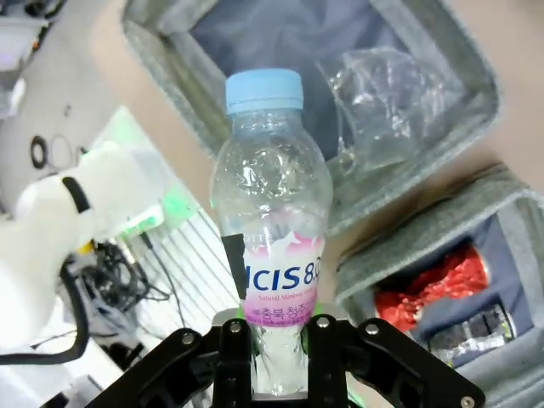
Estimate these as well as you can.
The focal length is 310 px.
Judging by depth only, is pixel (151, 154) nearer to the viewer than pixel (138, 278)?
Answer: yes
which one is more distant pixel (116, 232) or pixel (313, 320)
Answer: Pixel (116, 232), it's more distant.
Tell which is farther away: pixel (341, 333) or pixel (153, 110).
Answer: pixel (153, 110)
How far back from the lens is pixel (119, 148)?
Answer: It's roughly 0.507 m from the lens.
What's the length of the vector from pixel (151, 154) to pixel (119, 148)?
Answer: Somewhere around 0.065 m.
